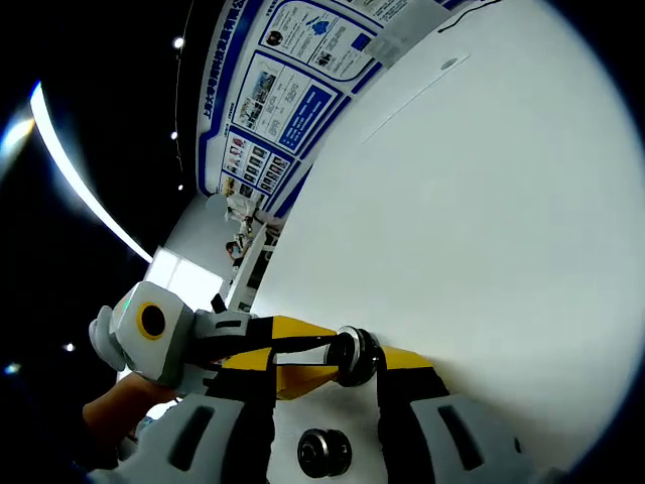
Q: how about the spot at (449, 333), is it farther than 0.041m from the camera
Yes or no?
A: Yes.
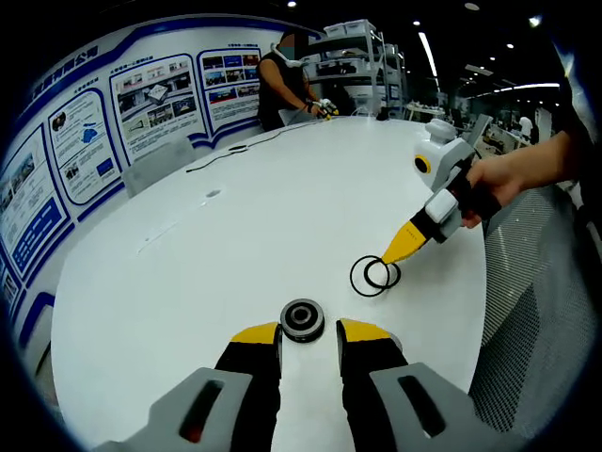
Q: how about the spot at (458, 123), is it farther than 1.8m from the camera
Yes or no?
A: Yes.
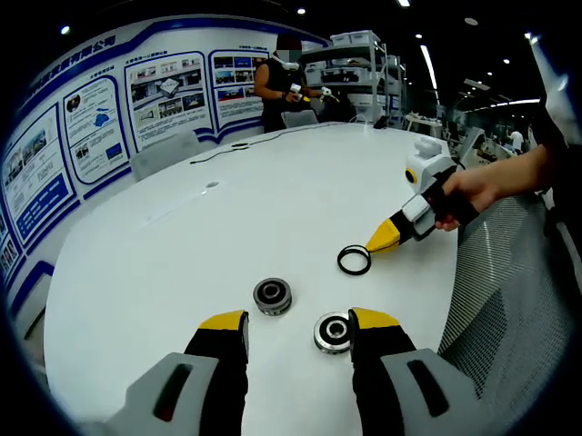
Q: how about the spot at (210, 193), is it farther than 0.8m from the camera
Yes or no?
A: No.
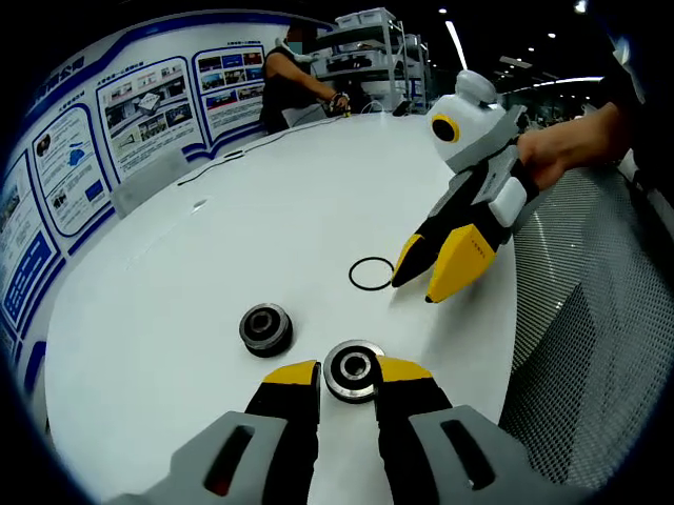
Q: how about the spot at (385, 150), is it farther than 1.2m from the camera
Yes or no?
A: No.
